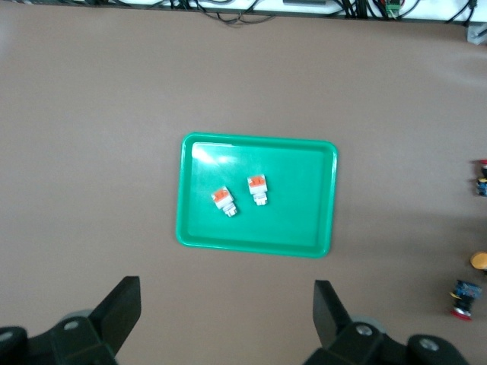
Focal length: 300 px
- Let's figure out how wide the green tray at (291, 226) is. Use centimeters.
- 33.9 centimeters, roughly.
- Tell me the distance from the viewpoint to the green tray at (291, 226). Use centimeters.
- 66.3 centimeters or so.
